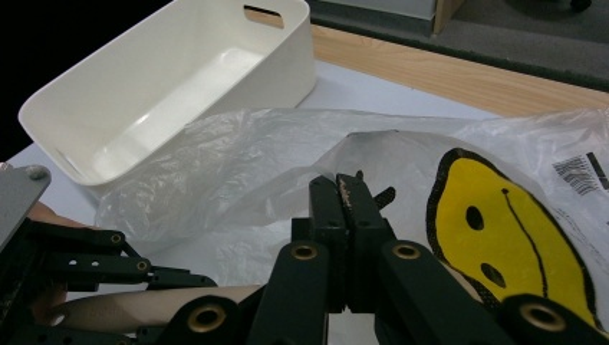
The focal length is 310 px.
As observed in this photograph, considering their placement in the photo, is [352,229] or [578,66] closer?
[352,229]

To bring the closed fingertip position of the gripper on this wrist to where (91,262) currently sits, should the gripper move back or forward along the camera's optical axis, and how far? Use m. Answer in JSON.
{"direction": "forward", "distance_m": 0.059}

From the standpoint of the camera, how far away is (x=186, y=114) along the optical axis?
0.403 m

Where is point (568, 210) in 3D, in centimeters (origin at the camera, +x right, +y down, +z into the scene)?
(20.1, 2.9, 23.6)

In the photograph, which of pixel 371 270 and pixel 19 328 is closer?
pixel 371 270

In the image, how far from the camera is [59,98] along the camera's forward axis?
339 mm

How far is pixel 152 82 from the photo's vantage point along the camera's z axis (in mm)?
412

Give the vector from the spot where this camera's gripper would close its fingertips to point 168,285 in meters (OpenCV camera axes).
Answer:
(-0.095, 0.066, 0.086)

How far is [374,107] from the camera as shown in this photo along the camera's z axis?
13.69 inches

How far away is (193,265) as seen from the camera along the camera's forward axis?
27.2 cm

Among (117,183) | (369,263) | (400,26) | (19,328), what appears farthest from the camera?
(400,26)

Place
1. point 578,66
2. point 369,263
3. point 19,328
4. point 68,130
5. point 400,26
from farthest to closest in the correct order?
1. point 400,26
2. point 578,66
3. point 68,130
4. point 19,328
5. point 369,263

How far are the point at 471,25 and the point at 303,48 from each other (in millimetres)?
1388

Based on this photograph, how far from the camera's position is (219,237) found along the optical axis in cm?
27.5

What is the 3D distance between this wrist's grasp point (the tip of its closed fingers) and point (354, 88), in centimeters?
28.5

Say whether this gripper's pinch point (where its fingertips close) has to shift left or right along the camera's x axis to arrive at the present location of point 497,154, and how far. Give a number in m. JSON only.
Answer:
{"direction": "right", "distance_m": 0.160}

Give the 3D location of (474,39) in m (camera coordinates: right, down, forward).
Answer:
(0.724, -0.562, 1.315)

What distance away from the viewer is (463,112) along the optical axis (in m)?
0.320

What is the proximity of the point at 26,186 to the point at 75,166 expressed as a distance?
25.0 centimetres

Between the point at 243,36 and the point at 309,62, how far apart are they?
5.83 inches

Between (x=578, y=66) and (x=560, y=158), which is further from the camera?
(x=578, y=66)

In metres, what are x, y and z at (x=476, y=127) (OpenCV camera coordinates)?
(0.159, -0.041, 0.287)

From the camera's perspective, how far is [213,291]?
19.6 centimetres

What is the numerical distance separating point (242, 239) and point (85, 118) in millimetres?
257

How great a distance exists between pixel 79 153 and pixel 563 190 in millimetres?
484

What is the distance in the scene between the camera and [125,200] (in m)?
0.239

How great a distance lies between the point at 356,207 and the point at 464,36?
154.4 centimetres
